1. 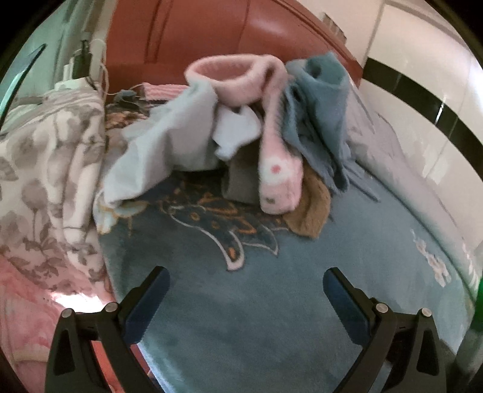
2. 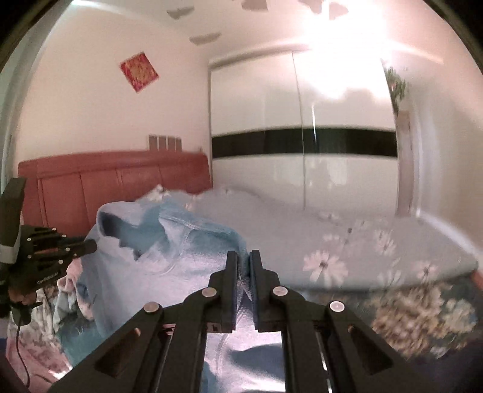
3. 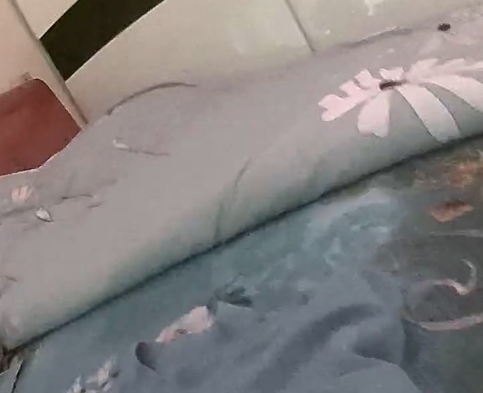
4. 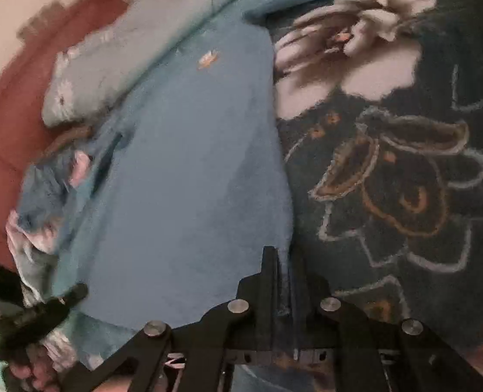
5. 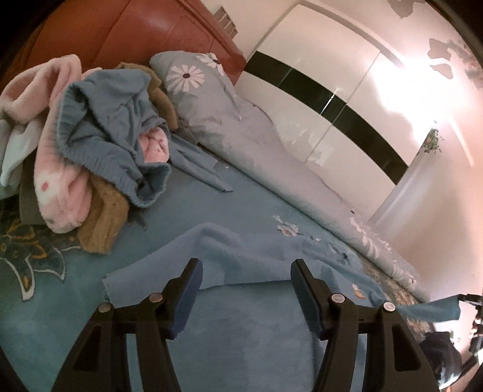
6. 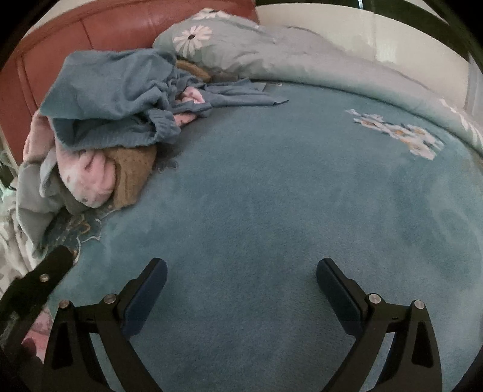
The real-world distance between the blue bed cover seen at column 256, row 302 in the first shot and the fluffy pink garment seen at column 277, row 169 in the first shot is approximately 11.6 centimeters.
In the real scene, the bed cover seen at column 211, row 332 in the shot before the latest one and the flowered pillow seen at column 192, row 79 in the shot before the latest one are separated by 69.3 centimeters, point to point.
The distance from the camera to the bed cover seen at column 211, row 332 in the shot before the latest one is 14.6 centimeters.
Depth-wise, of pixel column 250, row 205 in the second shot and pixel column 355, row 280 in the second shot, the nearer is pixel column 355, row 280 in the second shot.
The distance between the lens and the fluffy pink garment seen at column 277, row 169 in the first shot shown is 16.5 centimeters.
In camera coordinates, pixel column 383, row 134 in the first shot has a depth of 71.5 centimeters.
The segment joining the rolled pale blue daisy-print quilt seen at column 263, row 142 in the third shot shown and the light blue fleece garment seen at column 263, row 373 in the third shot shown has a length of 30.3 centimeters.
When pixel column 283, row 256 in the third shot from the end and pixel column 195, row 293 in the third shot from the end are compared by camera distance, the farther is pixel column 195, row 293 in the third shot from the end.
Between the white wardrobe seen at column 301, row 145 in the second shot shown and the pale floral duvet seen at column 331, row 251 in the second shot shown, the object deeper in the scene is the white wardrobe.
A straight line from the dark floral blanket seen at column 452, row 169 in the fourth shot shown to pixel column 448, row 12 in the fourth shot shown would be 11.7 centimeters long.
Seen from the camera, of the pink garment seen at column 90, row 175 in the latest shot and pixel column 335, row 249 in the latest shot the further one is the pink garment seen at column 90, row 175 in the latest shot.
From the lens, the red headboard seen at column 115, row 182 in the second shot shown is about 95.3 centimeters away.
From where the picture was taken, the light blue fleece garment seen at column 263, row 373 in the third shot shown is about 20.4 centimeters away.
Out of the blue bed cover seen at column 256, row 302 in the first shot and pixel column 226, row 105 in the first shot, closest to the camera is the blue bed cover seen at column 256, row 302 in the first shot.
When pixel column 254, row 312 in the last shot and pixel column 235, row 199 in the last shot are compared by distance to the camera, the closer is pixel column 254, row 312 in the last shot.
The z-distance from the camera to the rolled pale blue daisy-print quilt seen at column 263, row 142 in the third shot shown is 46.3 centimeters.
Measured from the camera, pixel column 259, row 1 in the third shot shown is 148.6 centimeters away.
